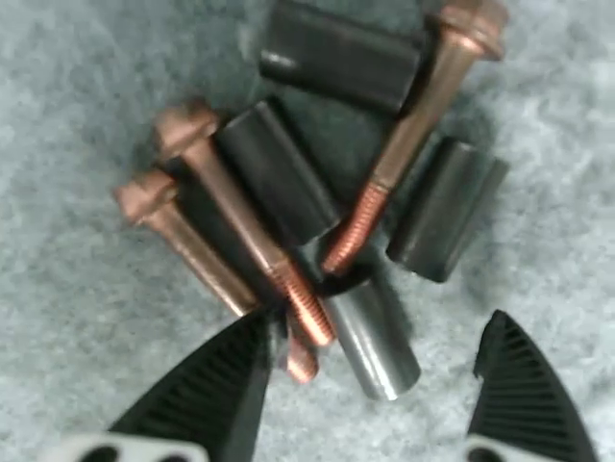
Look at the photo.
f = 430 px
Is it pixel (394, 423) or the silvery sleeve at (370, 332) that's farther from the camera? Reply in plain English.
Pixel (394, 423), I'd say.

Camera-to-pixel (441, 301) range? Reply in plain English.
Its depth is about 12.5 cm.

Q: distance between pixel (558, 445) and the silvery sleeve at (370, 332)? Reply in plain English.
Approximately 5.0 cm.

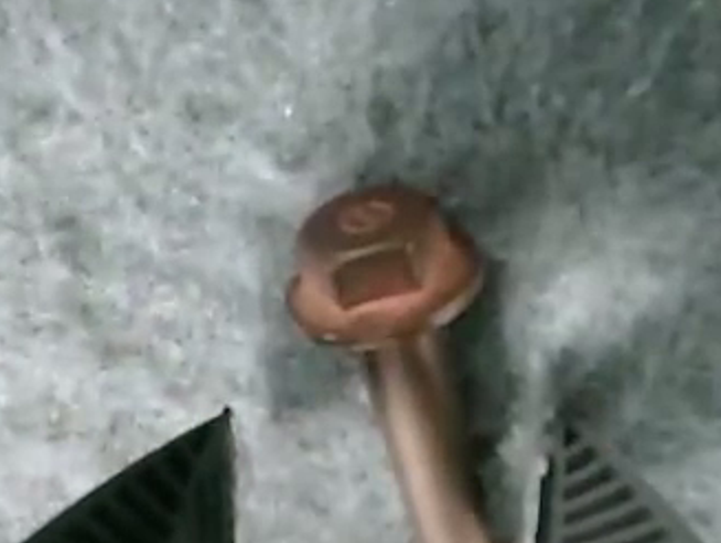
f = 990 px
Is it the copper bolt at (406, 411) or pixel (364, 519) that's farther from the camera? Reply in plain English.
Pixel (364, 519), I'd say.

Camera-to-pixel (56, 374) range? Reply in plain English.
Its depth is about 13.5 cm.

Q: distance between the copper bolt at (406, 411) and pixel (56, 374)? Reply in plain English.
Approximately 5.0 cm.

